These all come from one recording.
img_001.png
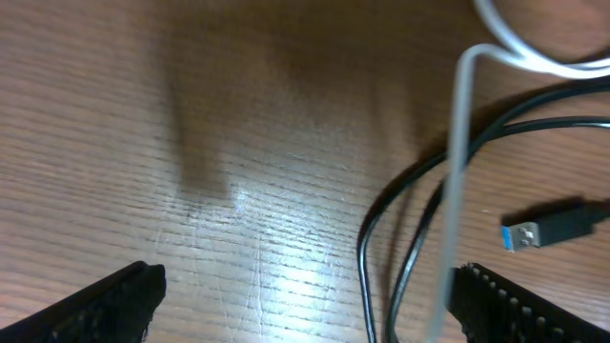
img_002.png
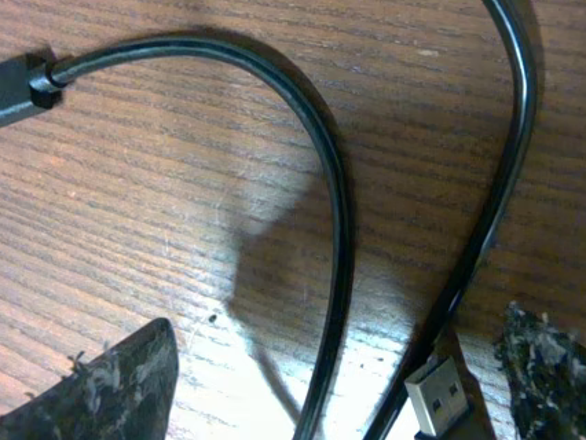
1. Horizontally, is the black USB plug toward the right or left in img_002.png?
left
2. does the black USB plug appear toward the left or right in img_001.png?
right
